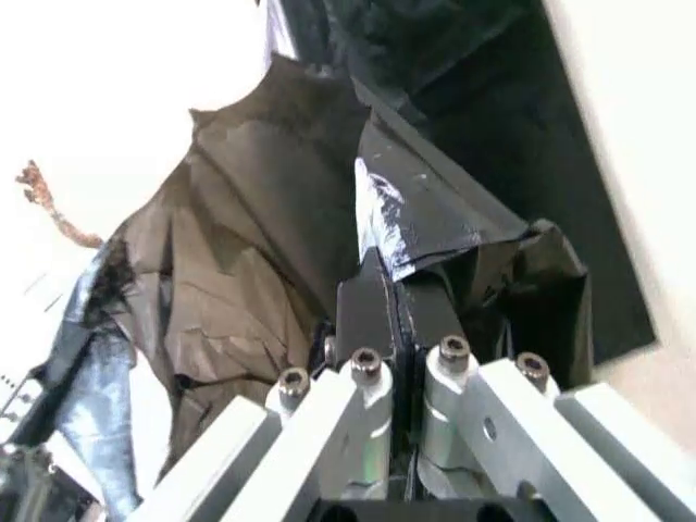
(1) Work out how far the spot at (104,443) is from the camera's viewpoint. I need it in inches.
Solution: 8.4
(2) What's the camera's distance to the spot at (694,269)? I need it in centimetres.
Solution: 30.1
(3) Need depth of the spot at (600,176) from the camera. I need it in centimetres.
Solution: 27.6
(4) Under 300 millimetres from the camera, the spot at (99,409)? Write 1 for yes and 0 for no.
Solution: 1
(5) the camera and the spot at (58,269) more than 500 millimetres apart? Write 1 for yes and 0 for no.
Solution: 1
